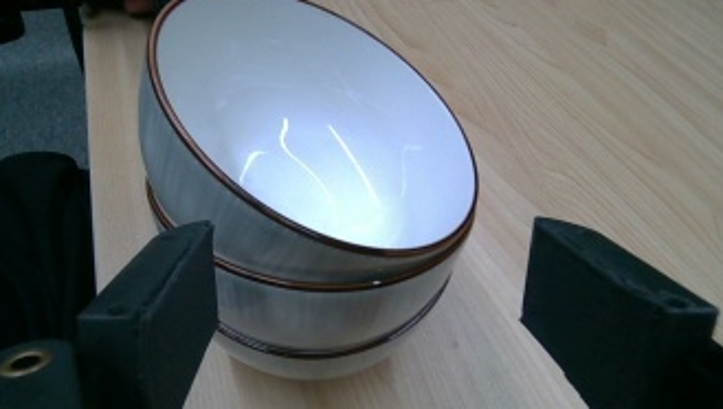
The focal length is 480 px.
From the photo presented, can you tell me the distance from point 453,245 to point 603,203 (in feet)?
0.64

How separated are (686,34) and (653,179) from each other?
212 mm

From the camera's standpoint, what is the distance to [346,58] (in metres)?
0.19

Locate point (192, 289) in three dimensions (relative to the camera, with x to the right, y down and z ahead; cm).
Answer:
(-2.9, 1.5, 8.1)

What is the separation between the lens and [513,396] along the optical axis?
0.22 m

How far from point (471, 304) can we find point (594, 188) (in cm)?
12.7

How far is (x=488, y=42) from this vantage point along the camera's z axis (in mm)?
407

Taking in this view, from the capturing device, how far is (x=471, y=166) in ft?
0.56

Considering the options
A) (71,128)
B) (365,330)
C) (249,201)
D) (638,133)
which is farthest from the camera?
(71,128)

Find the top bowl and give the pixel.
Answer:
(308, 159)

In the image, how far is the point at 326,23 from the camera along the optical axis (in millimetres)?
185

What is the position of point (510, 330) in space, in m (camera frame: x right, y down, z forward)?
(0.074, 0.063, 0.239)

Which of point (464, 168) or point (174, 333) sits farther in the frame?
point (464, 168)

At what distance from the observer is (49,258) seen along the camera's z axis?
0.948 feet

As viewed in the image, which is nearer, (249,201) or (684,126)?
(249,201)

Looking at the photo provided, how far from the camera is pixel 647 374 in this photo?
0.230ft

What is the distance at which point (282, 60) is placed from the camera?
17.7 cm

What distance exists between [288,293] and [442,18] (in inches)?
14.19
